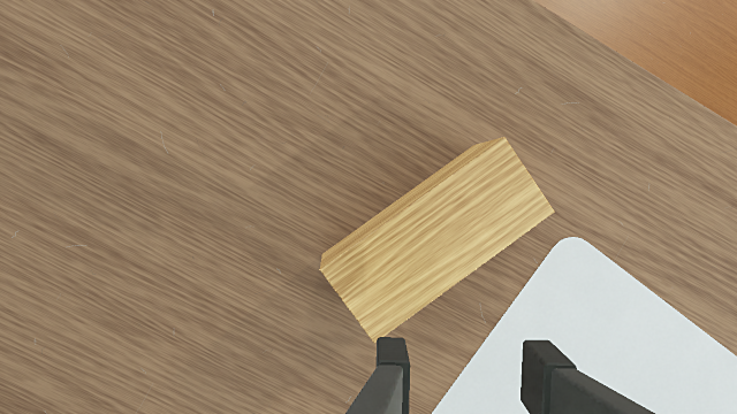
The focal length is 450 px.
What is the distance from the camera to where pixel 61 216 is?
0.226 metres

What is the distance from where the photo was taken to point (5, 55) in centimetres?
21.9

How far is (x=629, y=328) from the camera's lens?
25.3 centimetres

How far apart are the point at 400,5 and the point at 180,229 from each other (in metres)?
0.163

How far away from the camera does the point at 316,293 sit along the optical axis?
0.781ft

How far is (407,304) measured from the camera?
0.197 meters

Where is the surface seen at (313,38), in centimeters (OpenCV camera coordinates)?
(-2.8, -8.7, 23.1)

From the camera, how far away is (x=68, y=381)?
23.0 centimetres

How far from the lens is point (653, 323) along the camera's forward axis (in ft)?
0.832

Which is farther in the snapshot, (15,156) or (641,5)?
(641,5)

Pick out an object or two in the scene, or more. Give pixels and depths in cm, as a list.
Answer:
- block (434, 236): 19.6 cm

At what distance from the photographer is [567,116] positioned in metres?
0.244

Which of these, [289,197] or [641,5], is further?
[641,5]

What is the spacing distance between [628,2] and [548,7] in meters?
0.203

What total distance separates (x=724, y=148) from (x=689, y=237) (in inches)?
2.11

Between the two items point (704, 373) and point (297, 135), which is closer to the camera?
point (297, 135)

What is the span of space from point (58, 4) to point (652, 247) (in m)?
0.338

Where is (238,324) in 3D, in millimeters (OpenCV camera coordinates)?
(-68, 62, 236)
